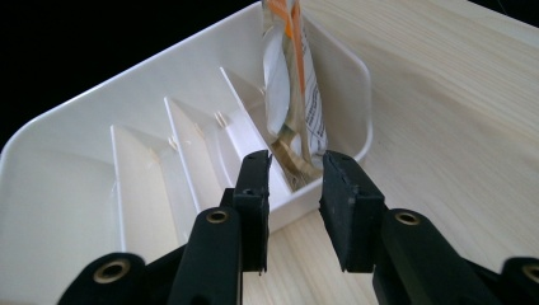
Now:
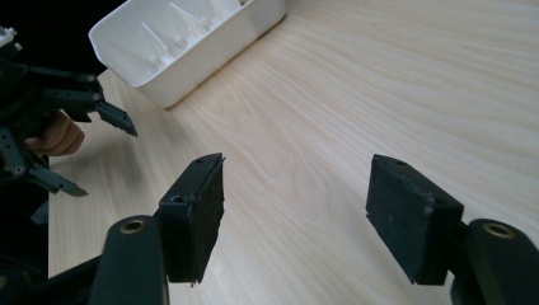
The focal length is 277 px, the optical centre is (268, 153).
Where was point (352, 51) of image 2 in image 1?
out of view
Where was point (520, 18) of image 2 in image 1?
out of view
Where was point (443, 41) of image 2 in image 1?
out of view
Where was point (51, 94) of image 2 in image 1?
out of view
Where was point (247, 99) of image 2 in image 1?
out of view
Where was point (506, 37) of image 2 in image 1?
out of view
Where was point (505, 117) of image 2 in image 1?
out of view
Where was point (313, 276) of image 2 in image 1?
out of view
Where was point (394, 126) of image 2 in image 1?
out of view
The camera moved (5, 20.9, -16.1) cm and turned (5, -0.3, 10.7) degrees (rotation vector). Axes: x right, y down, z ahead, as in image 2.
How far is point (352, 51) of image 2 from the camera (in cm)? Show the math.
In image 1: out of view, so can't triangulate
Depth ≈ 27.9 cm
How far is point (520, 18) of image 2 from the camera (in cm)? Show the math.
In image 1: out of view, so can't triangulate
Depth ≈ 22.0 cm
